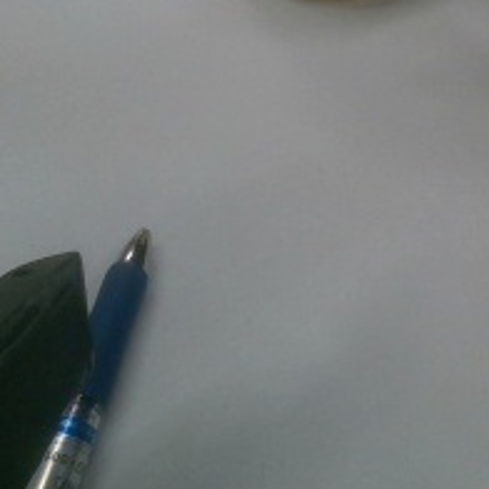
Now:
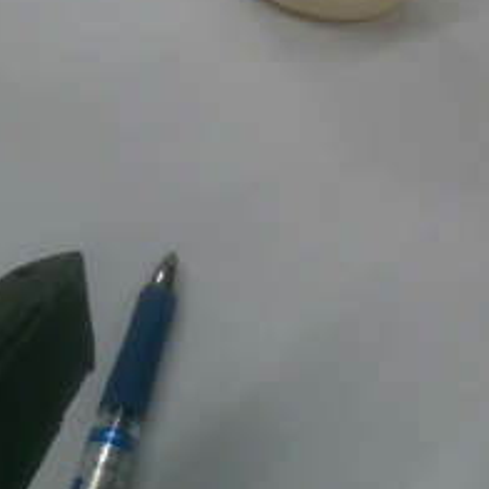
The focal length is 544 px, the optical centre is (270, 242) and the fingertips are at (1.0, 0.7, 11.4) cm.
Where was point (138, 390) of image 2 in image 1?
[100, 376]
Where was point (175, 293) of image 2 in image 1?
[147, 272]
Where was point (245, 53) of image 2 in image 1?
[234, 32]
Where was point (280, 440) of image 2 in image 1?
[257, 431]
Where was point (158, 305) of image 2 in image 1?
[127, 285]
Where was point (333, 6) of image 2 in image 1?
out of view
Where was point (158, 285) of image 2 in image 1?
[127, 263]
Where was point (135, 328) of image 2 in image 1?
[101, 308]
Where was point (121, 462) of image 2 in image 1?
[77, 454]
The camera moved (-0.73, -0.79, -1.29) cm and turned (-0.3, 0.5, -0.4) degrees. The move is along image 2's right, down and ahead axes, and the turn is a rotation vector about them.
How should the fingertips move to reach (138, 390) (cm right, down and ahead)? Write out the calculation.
Match in image 1: (100, 376)
Lens distortion: small
Corrected for the turn = (100, 376) rotated by (0.3, -0.5, 0.4) degrees = (94, 372)
Parallax in x = 94 - 138 = -44 px
Pixels from centre = 94 - 270 = -176 px
Depth = (focal length * move right - pixels from centre * move ahead) / parallax = (544 * (-0.73) - (-176) * (-1.29)) / (-44) = (-397.12 - 227.04) / (-44) = -624.16 / (-44) = 14.2 cm
Right of the camera = (x - centre x) * depth / focal length = (138 - 270) * 14.2 / 544 = -3.4 cm
Down from the camera = (y - centre y) * depth / focal length = (390 - 242) * 14.2 / 544 = 3.9 cm
From the fingertips = (right, down, depth) - fingertips = (-3.4, 3.9, 14.2) - (1.0, 0.7, 11.4) = (-4.4, 3.2, 2.8) cm
Between the fingers? no
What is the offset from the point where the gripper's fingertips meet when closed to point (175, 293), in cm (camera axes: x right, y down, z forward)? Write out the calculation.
Match in image 1: (147, 272)
Lens distortion: small
Corrected for the turn = (147, 272) rotated by (0.3, -0.5, 0.4) degrees = (142, 268)
Parallax in x = 142 - 175 = -33 px
Pixels from centre = 142 - 270 = -128 px
Depth = (focal length * move right - pixels from centre * move ahead) / parallax = (544 * (-0.73) - (-128) * (-1.29)) / (-33) = (-397.12 - 165.12) / (-33) = -562.24 / (-33) = 17.0 cm
Right of the camera = (x - centre x) * depth / focal length = (175 - 270) * 17.0 / 544 = -3.0 cm
Down from the camera = (y - centre y) * depth / focal length = (293 - 242) * 17.0 / 544 = 1.6 cm
From the fingertips = (right, down, depth) - fingertips = (-3.0, 1.6, 17.0) - (1.0, 0.7, 11.4) = (-4.0, 0.9, 5.6) cm
Between the fingers? no
